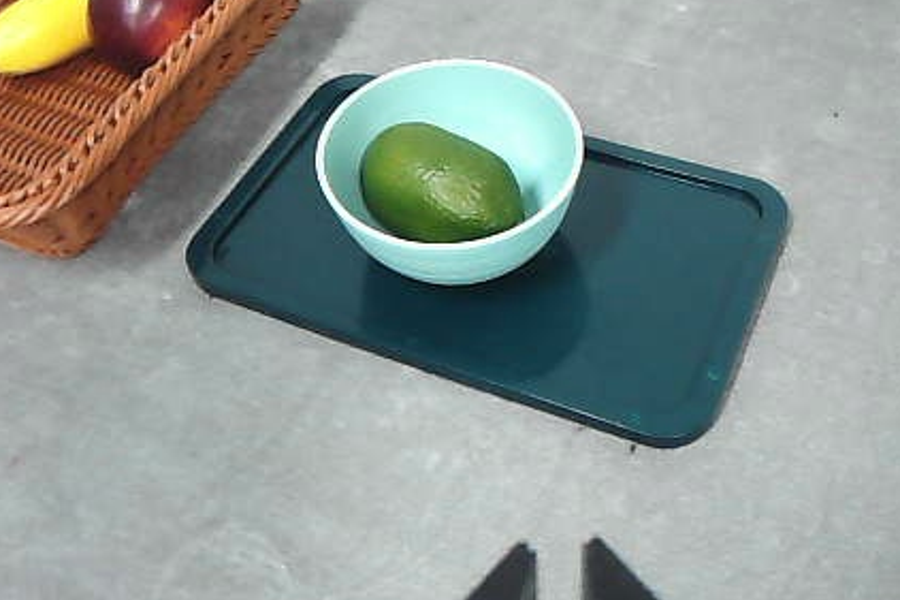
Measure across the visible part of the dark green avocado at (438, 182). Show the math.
Real size ≈ 7.3 cm
Opposite edges: (361, 182), (517, 182)
Size in the image = 517 − 361 = 156 px
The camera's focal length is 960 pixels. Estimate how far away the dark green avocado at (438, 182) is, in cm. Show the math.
Distance = focal length × real size ÷ size in the image = 960 × 7.3 ÷ 156 = 44.9 cm
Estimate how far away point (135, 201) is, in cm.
50.0
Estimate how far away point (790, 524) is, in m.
0.39
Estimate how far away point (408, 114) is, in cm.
46.7
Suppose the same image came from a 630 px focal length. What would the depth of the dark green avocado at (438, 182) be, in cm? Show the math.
Distance = focal length × real size ÷ size in the image = 630 × 7.3 ÷ 156 = 29.5 cm
